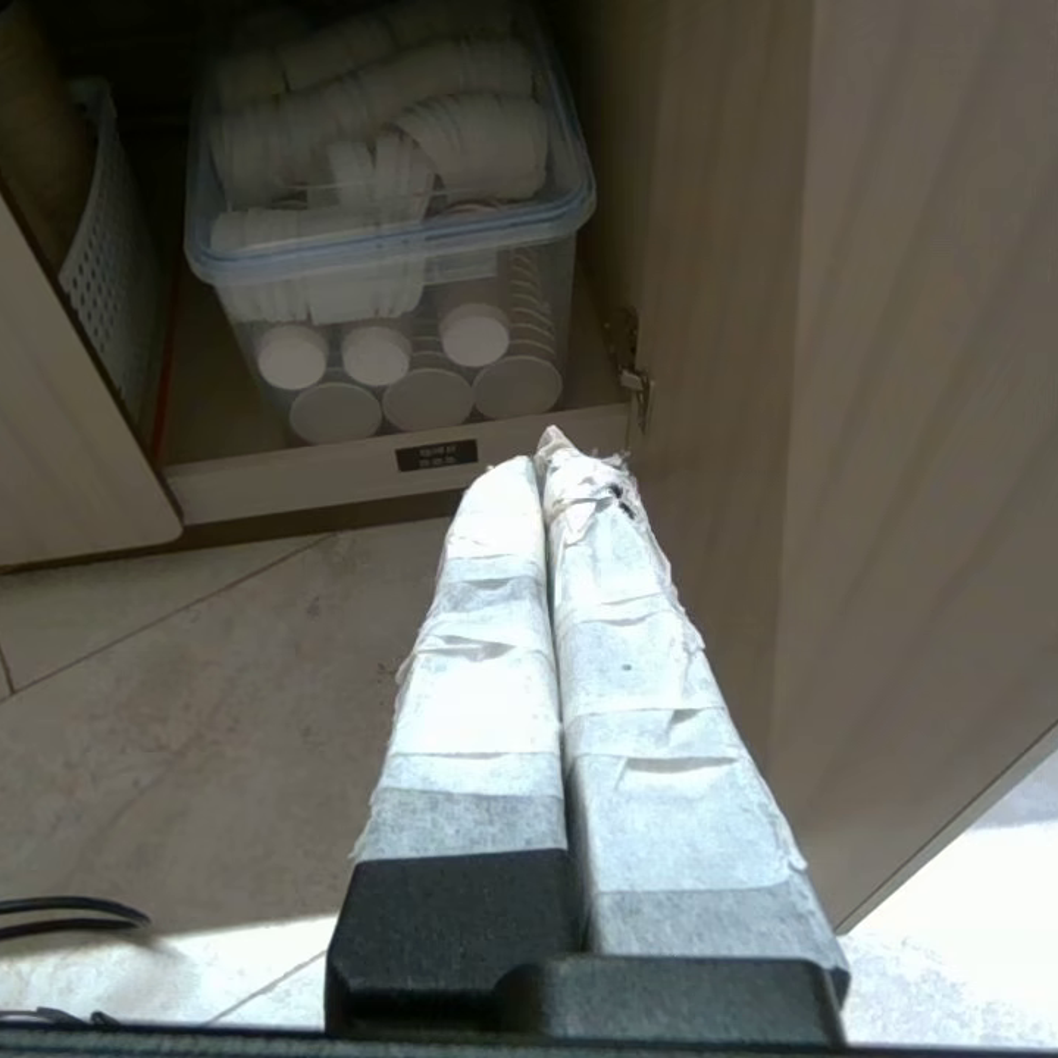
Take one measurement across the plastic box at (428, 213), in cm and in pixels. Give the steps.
Physical span ~ 29.7 cm
Endpoints: (187, 248), (594, 190)
Span in the image = sqrt((594 - 187)**2 + (248 - 190)**2) = 411 px
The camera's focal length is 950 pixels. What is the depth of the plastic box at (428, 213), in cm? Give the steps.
Depth = focal length * physical span / span in the image = 950 * 29.7 / 411 = 68.6 cm
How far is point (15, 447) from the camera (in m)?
0.73
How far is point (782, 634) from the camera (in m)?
0.56
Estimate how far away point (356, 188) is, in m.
0.74
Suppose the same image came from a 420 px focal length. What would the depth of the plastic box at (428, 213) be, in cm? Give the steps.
Depth = focal length * physical span / span in the image = 420 * 29.7 / 411 = 30.4 cm
